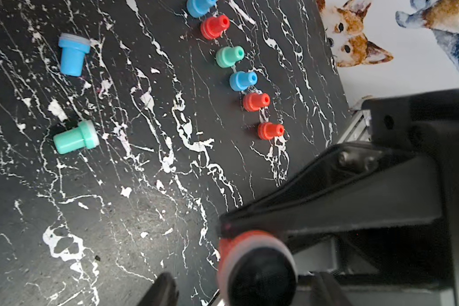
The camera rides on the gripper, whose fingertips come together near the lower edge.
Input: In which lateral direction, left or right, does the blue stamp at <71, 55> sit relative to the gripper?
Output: Left
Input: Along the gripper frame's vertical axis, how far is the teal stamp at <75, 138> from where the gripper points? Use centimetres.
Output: Down by 4.9 cm
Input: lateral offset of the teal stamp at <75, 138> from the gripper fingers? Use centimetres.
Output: Left by 15.9 cm
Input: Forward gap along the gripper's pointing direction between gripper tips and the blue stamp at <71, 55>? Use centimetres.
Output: 21.3 cm
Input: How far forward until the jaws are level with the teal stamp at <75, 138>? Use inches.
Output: 7.0 in
